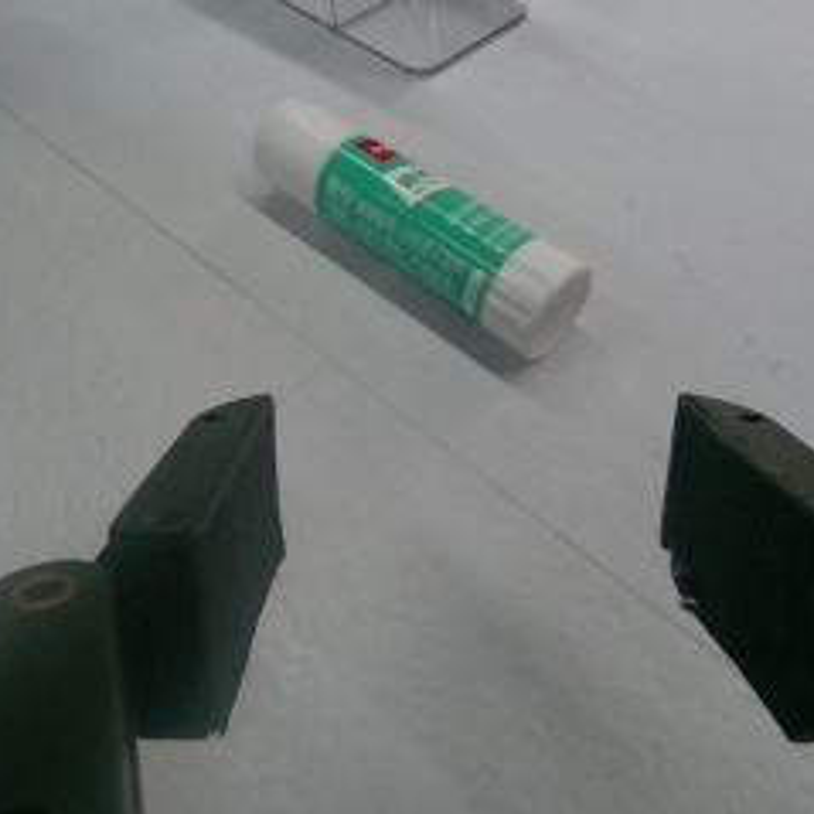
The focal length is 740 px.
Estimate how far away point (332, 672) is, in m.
0.143
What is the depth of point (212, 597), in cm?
7.4
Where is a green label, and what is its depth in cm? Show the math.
Position in the image: (417, 219)
Edges: (389, 262), (441, 182)
Apparent size = √((441 − 389)² + (262 − 182)²) = 95 px
Actual size ≈ 2.3 cm
Depth = focal length × actual size ÷ apparent size = 740 × 2.3 ÷ 95 = 17.9 cm
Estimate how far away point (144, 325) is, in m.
0.191
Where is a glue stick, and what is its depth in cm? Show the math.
Position in the image: (492, 267)
Edges: (393, 260), (445, 180)
Apparent size = √((445 − 393)² + (260 − 180)²) = 95 px
Actual size ≈ 2.3 cm
Depth = focal length × actual size ÷ apparent size = 740 × 2.3 ÷ 95 = 17.9 cm
